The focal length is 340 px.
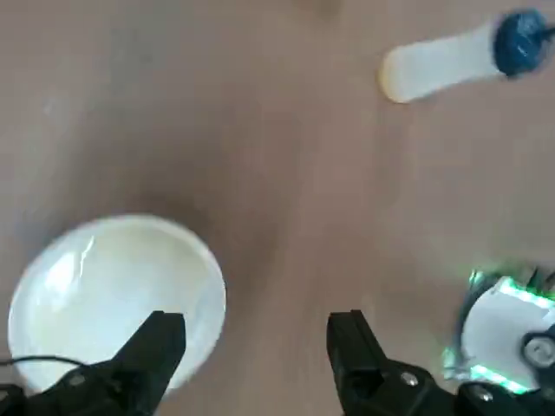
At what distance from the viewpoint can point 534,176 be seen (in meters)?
0.627

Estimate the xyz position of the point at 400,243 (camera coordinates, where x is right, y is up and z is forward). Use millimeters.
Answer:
(175, -46, 490)

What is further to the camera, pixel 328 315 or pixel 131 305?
pixel 328 315

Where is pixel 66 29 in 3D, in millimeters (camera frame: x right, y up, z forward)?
(-179, 153, 279)

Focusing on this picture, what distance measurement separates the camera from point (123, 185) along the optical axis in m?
0.314

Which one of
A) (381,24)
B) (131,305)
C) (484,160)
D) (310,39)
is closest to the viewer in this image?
(131,305)

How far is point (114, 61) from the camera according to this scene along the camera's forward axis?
11.72 inches

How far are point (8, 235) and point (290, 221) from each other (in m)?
0.269

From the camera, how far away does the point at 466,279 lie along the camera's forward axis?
57.3 cm

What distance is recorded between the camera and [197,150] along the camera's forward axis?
0.341m

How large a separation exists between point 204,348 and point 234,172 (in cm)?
18.7

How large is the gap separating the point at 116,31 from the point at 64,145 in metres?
0.111

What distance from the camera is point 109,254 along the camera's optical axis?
0.304 m

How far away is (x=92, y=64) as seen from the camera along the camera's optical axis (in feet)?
0.952

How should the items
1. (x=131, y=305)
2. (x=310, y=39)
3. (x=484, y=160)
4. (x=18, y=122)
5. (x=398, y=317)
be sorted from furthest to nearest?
(x=484, y=160) → (x=398, y=317) → (x=310, y=39) → (x=131, y=305) → (x=18, y=122)

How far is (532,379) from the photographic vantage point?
0.497m

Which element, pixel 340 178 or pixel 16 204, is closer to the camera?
pixel 16 204

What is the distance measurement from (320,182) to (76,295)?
0.282 m

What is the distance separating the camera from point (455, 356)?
23.21 inches

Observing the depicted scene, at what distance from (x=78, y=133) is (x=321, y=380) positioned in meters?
0.413

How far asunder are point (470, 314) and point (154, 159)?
0.561 metres

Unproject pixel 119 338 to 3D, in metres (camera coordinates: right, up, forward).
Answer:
(-0.154, -0.122, 0.320)

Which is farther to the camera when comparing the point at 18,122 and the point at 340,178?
the point at 340,178
